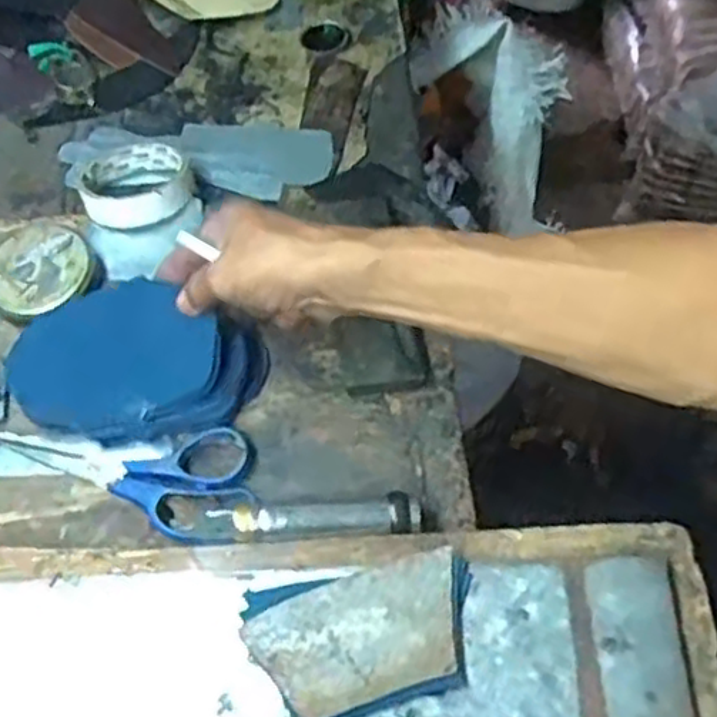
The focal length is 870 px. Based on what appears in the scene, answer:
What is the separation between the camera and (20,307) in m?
0.580

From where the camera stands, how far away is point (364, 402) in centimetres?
56.2

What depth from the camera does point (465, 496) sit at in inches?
21.02

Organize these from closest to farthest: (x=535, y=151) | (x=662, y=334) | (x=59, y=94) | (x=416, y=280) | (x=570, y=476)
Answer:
1. (x=662, y=334)
2. (x=416, y=280)
3. (x=59, y=94)
4. (x=535, y=151)
5. (x=570, y=476)

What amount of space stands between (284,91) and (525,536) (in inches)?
17.24

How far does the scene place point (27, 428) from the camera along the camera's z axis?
1.835 ft

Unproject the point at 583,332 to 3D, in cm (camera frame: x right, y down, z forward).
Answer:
(10.6, -1.2, 41.1)

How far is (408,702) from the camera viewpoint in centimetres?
44.9

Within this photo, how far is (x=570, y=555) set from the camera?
48.0 cm

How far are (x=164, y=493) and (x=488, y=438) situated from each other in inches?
40.06

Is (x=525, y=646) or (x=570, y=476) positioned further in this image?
(x=570, y=476)

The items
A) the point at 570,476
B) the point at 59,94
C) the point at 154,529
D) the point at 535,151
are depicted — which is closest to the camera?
the point at 154,529

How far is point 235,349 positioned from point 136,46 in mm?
349

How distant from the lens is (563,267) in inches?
16.05

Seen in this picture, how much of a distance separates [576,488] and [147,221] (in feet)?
3.445

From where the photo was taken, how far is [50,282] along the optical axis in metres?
0.589

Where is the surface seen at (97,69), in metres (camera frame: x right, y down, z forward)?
(-0.228, -0.253, 0.738)

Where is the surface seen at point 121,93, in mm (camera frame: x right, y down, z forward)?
(-205, -229, 733)

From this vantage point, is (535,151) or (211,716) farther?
(535,151)

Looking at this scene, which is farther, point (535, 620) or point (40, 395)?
point (40, 395)

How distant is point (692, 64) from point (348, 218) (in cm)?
122.3

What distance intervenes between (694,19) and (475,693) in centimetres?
149.2

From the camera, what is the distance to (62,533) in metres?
0.531
